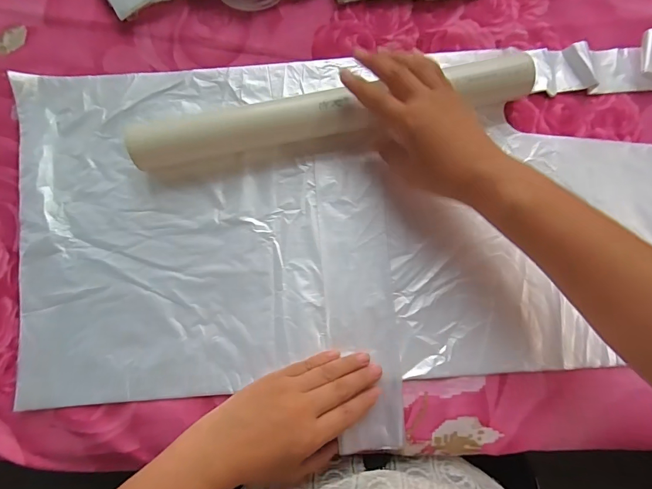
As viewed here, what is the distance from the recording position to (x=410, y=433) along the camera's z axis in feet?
1.064

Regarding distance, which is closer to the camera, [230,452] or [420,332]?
[230,452]

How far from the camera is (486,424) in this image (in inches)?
12.76

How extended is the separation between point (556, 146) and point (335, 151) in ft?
0.686

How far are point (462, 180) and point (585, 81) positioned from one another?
19.5cm

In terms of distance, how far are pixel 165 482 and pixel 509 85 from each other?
41.3 centimetres

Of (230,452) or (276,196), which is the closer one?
(230,452)

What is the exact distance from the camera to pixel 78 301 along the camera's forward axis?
32.8 cm

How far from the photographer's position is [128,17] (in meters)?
0.358

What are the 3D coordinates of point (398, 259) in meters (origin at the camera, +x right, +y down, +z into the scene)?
(0.066, 0.014, 0.339)

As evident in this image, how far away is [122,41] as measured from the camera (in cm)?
36.3

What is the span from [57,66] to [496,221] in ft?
1.379

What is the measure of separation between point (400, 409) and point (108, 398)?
25.4 cm

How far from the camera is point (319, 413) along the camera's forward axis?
0.921 ft

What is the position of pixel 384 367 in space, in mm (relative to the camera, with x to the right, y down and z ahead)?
(52, 108, 326)

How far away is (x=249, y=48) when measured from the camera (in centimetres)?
36.5

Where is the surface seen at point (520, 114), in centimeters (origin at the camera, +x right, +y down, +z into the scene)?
(18.9, -12.6, 36.0)

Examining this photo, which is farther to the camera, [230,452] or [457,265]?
[457,265]

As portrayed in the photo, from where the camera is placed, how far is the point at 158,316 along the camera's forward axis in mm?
335

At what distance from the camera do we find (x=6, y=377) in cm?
33.0

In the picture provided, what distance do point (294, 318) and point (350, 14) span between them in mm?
301
